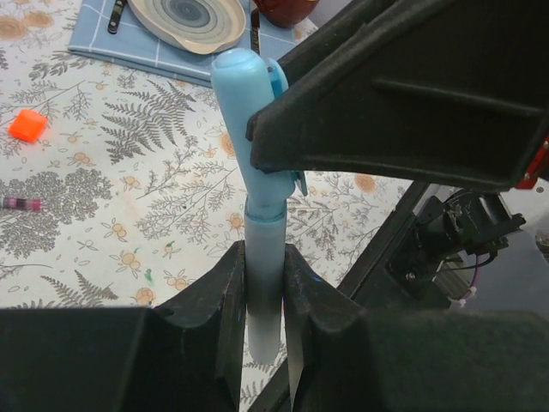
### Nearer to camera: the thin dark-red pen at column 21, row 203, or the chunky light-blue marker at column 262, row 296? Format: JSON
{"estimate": "chunky light-blue marker"}

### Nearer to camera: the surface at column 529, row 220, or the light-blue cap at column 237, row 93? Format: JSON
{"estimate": "light-blue cap at column 237, row 93"}

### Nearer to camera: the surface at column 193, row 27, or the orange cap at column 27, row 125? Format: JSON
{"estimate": "orange cap at column 27, row 125"}

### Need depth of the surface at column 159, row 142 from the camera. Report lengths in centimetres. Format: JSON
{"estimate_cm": 42.5}

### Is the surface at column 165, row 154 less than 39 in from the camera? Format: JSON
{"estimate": true}

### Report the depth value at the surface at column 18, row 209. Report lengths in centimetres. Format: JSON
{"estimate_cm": 32.9}

